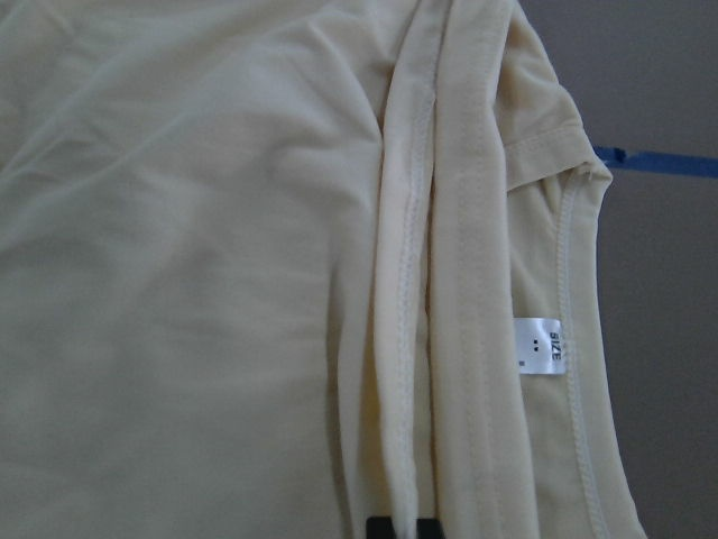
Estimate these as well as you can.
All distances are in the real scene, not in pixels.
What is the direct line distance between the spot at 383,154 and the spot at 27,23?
They're about 159 mm apart.
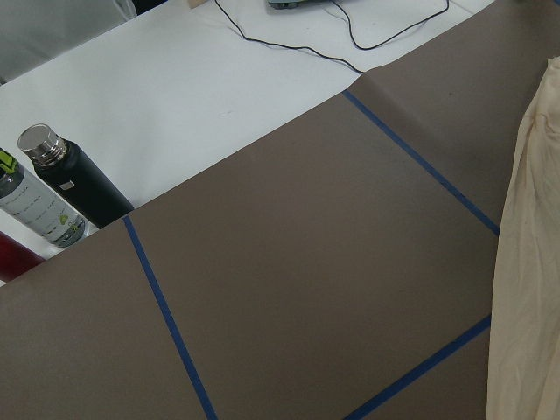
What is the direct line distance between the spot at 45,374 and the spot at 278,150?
They're about 437 mm apart.
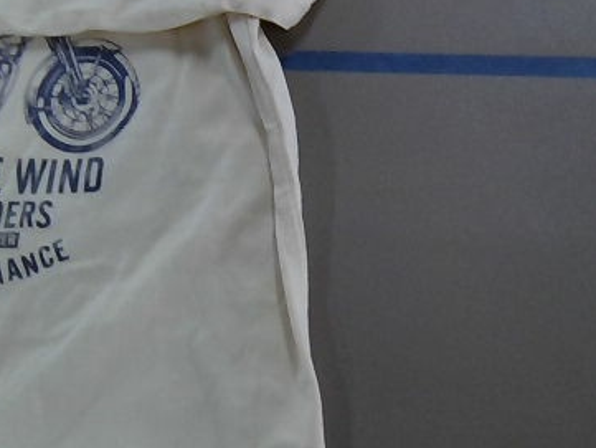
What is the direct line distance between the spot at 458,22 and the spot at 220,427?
They're about 205 mm apart.
